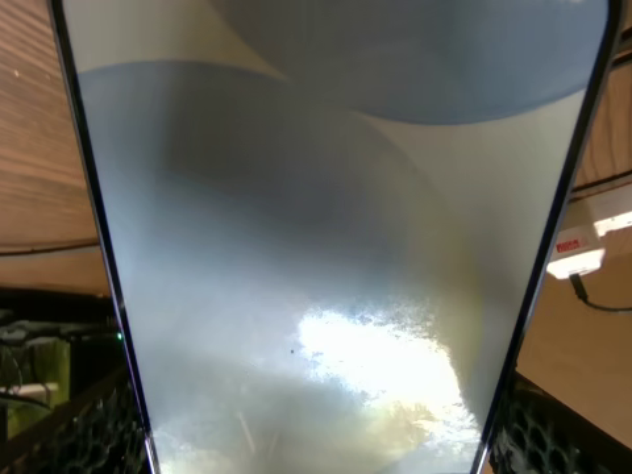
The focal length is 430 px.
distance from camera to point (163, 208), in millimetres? 70 millimeters or so.
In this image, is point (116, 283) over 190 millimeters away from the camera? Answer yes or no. No
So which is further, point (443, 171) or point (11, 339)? That's point (11, 339).
